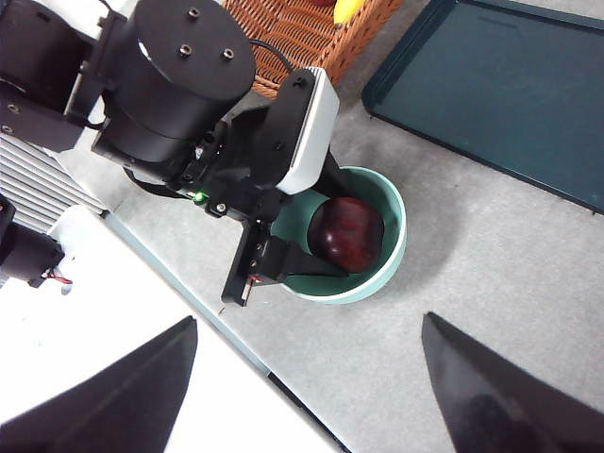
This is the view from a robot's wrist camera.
Q1. What is the depth separation between point 578,265 and point 435,100, the farther of the two in millimetres? A rough figure will do.
A1. 99 mm, approximately.

Q2. What is the depth separation between point 523,342 and point 52,307, the farther of the two in millimetres? A rough figure will do.
A2. 207 mm, approximately.

Q3. Estimate depth: point 511,88. (Unit: millimetres) A rough figure will do.
A3. Somewhere near 384 mm.

Q4. What's the z-distance of point 178,182 from the camera in millimetres? A rough figure will do.
A4. Close to 253 mm.

Q5. In this picture, how far from the camera is point 497,200 in millimetres? A rough figure will do.
A5. Close to 354 mm.

